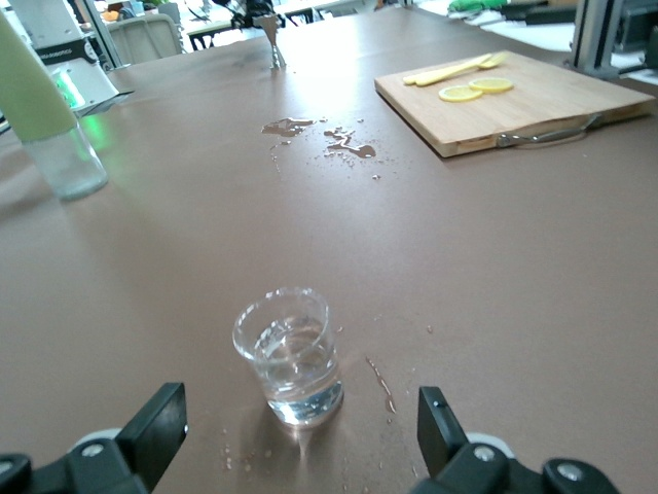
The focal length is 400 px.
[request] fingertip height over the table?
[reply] 0.058 m
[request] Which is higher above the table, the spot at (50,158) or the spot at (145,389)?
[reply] the spot at (50,158)
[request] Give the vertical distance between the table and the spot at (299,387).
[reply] 0.031 m
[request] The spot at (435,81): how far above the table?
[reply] 0.023 m
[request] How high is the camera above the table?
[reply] 0.199 m
